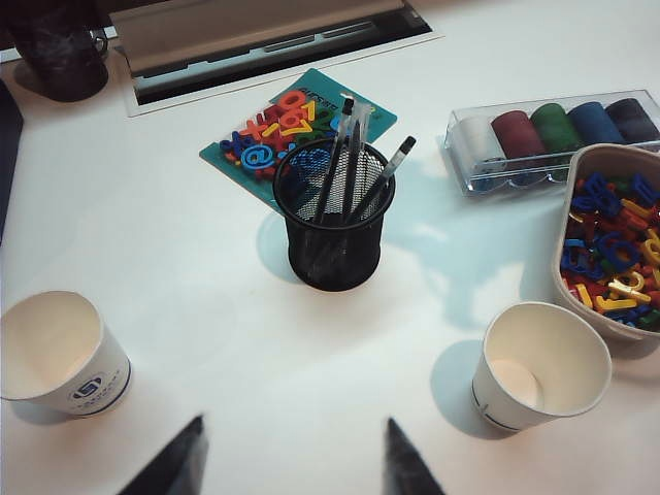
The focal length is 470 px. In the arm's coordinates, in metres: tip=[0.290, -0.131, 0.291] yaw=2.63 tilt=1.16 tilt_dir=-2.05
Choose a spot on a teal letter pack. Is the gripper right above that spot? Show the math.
Teal letter pack: pixel (298, 124)
Spot straight below the gripper: below the picture
Error right in the picture ~ -0.052 m
Error up in the picture ~ 0.379 m
Picture right, in the arm's axes = (cos(yaw), sin(yaw)) = (cos(2.63), sin(2.63)) = (-0.872, 0.490)
Picture up, in the arm's axes = (-sin(yaw), cos(yaw)) = (-0.490, -0.872)
Move = error right * picture right + error up * picture up = -0.052 * (-0.872, 0.490) + 0.379 * (-0.490, -0.872) = (-0.140, -0.356) m
Target = tip + move = (0.290, -0.131) + (-0.140, -0.356) = (0.150, -0.487) m
Distance to move = sqrt((-0.140)**2 + (-0.356)**2) = 0.383 m
Lined up (within 0.02 m)? 0.383 >= 0.02, so no
